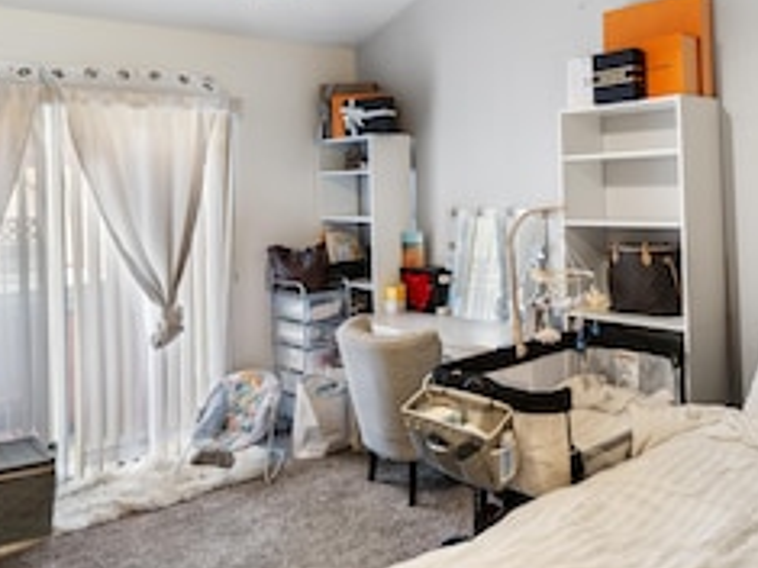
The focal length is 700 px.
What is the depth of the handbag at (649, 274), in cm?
282.0
